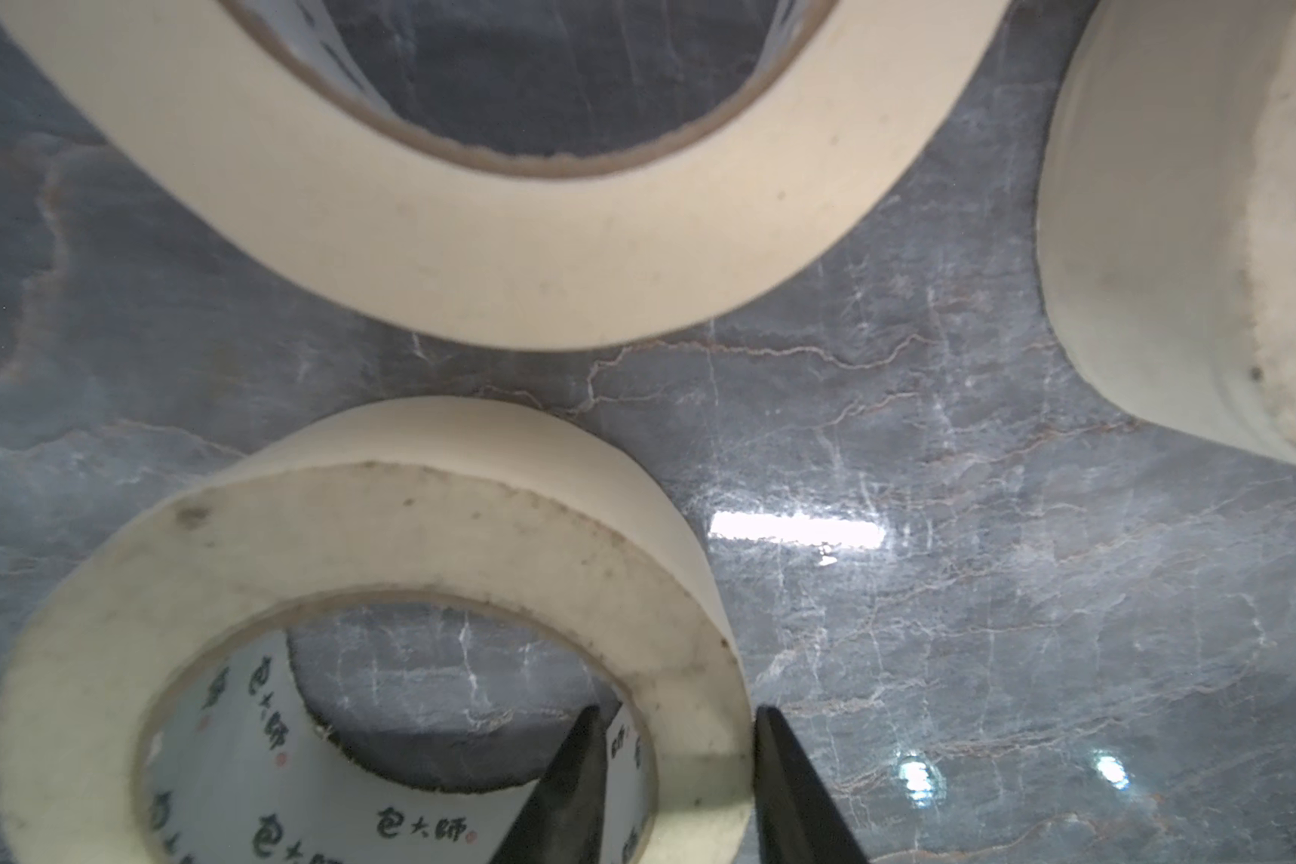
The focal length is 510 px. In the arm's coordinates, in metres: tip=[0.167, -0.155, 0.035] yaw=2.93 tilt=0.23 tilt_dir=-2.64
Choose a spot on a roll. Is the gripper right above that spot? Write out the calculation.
Roll: pixel (1211, 102)
Where the gripper would land: (652, 630)
Offset right in the image: about 0.079 m
Offset up in the image: about 0.099 m
Image right, in the arm's axes = (cos(yaw), sin(yaw)) = (cos(2.93), sin(2.93)) = (-0.978, 0.210)
Image up, in the arm's axes = (-sin(yaw), cos(yaw)) = (-0.210, -0.978)
Move = offset right * image right + offset up * image up = 0.079 * (-0.978, 0.210) + 0.099 * (-0.210, -0.978) = (-0.098, -0.080) m
Target = tip + move = (0.167, -0.155) + (-0.098, -0.080) = (0.069, -0.235) m
Distance to move = sqrt((-0.098)^2 + (-0.080)^2) = 0.127 m
Lined up (within 0.02 m)? 0.127 >= 0.02, so no
